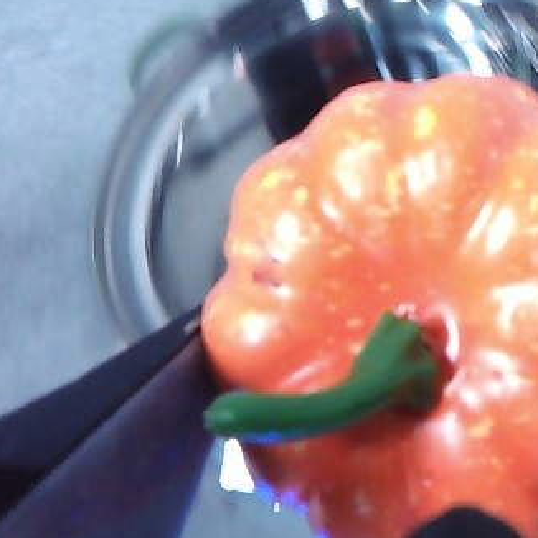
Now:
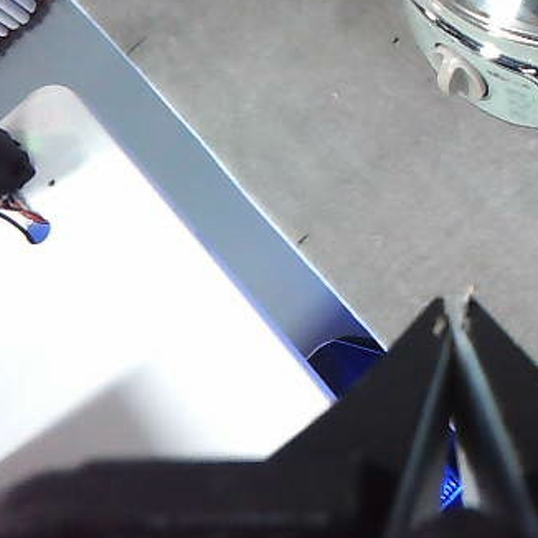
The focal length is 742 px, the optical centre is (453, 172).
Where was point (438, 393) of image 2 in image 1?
on the gripper
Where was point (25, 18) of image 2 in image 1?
out of view
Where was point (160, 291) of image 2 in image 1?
out of view
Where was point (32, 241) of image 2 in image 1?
out of view
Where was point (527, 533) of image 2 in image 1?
on the gripper
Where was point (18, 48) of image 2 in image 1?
out of view
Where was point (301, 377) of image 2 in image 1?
out of view
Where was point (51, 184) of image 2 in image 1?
out of view
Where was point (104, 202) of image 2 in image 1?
out of view
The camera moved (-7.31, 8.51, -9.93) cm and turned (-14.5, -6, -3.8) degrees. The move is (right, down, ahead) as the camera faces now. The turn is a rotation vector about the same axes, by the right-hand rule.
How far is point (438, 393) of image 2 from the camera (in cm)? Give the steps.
Match in image 1: it moves with the camera, so can't triangulate
Depth by eye ≈ 10.3 cm
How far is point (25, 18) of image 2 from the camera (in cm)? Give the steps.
Match in image 1: out of view, so can't triangulate
Depth by eye ≈ 157.0 cm
